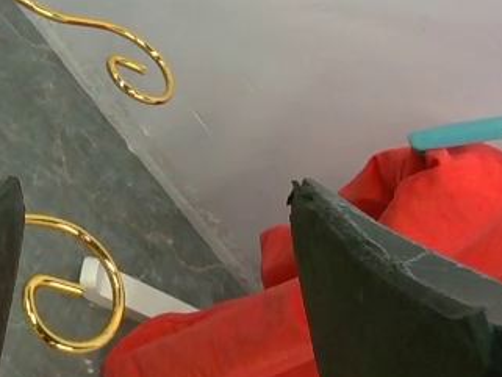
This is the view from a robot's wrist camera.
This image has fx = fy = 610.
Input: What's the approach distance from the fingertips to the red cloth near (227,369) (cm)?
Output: roughly 4.5 centimetres
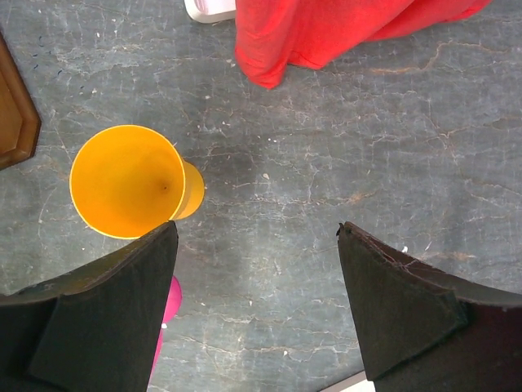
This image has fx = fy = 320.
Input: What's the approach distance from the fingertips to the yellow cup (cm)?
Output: roughly 12.4 centimetres
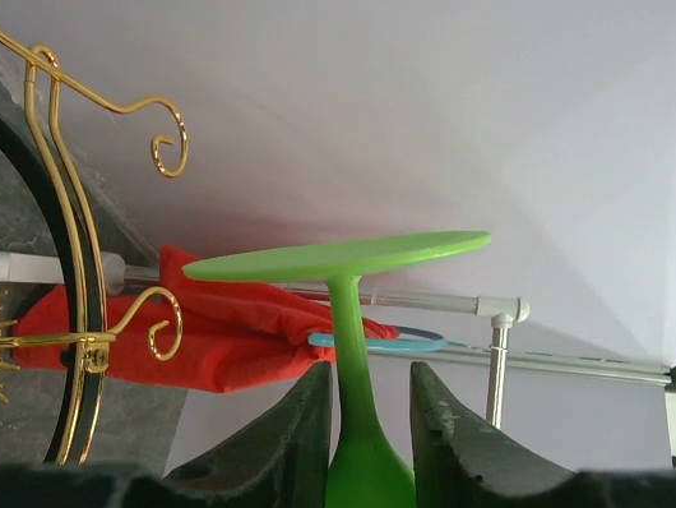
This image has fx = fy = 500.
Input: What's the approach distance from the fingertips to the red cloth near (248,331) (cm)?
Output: roughly 22.0 centimetres
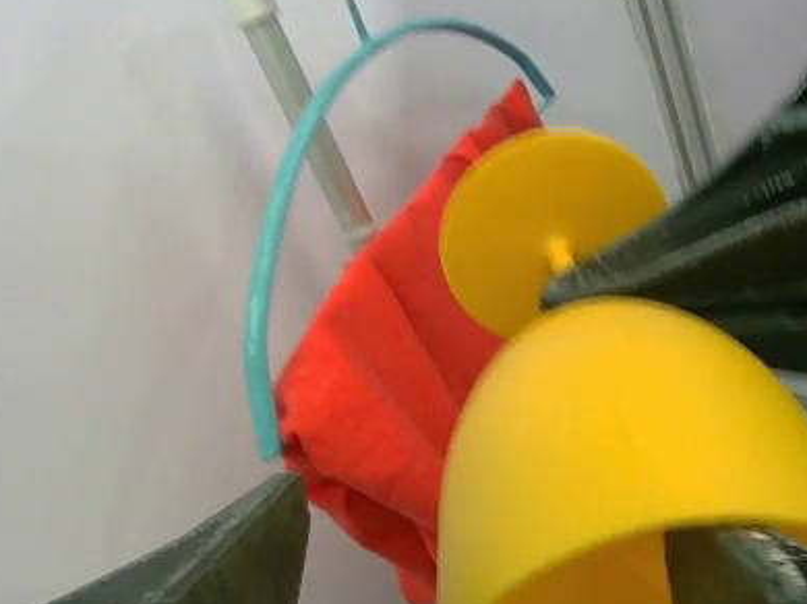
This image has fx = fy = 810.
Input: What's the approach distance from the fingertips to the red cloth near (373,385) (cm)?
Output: roughly 15.6 centimetres
